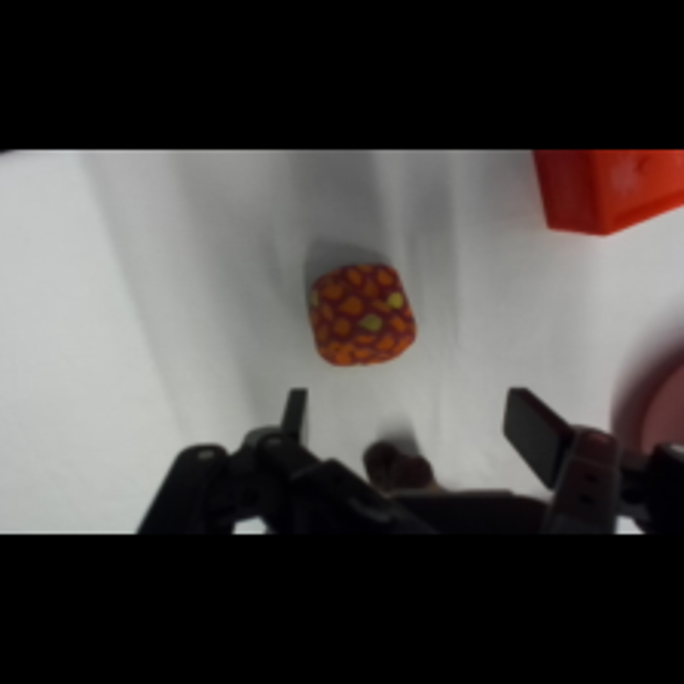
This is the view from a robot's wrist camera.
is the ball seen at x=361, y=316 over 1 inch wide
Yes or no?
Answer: yes
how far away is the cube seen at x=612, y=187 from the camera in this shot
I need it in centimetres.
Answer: 18.9 centimetres
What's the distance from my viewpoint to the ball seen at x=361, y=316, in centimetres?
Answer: 21.2 centimetres
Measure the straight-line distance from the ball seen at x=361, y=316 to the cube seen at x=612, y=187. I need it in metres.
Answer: 0.144 metres
